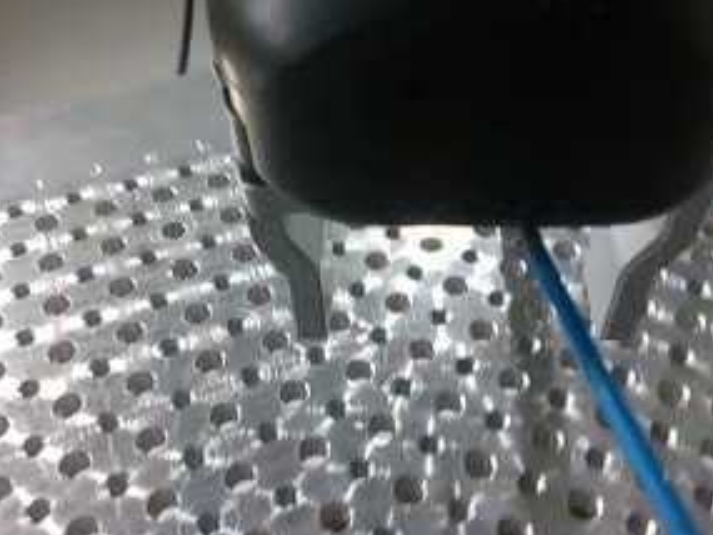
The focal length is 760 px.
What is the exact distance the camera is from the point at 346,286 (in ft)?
0.81

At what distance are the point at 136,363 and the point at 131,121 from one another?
0.12m

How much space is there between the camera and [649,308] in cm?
23.2

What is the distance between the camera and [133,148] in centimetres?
30.2

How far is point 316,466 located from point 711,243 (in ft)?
0.49

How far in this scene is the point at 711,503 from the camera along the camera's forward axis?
18.9cm

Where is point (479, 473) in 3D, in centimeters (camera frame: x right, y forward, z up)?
(3.2, 19.9, -5.5)

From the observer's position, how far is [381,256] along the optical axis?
25.5 cm

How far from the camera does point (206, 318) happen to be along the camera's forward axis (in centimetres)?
24.2

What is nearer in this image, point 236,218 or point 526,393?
point 526,393

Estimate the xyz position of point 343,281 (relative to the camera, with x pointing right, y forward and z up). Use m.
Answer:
(-0.004, 0.249, -0.005)

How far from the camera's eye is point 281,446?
209 millimetres

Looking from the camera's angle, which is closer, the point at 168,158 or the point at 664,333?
the point at 664,333

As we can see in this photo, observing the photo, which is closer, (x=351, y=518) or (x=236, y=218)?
(x=351, y=518)

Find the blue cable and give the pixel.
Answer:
(606, 398)

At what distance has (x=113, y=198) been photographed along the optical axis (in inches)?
11.13

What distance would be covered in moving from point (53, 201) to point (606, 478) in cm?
21.1

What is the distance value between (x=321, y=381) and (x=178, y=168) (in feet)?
0.38
